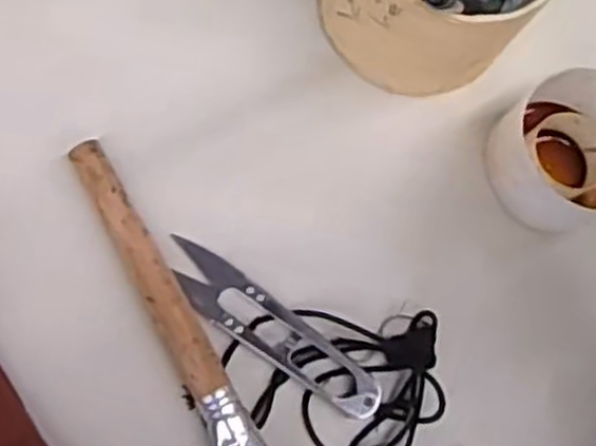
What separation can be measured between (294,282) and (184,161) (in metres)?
0.069

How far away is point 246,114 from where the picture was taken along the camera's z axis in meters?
0.354

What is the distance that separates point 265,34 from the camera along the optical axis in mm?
360

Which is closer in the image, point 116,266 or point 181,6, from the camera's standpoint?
point 116,266

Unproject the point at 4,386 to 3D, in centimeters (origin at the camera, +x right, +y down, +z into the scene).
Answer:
(-11.1, 6.1, 31.0)

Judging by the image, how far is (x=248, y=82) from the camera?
357 mm

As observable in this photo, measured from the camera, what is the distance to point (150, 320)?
1.062 feet

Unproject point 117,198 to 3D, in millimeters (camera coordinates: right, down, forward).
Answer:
(-73, -10, 327)

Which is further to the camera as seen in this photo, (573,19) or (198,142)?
(573,19)

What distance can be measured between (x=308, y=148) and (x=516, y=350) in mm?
121

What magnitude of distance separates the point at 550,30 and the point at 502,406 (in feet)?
0.565

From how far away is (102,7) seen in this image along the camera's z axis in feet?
1.175

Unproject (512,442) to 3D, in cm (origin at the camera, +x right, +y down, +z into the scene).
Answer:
(8.6, 8.7, 34.8)

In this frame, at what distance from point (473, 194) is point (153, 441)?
6.54 inches

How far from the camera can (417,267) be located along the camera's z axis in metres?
0.351

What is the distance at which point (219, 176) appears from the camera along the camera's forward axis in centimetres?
34.8

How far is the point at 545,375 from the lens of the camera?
356 mm

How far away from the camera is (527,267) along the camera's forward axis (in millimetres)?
357

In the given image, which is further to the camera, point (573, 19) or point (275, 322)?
point (573, 19)

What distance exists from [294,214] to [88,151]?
9.1 centimetres
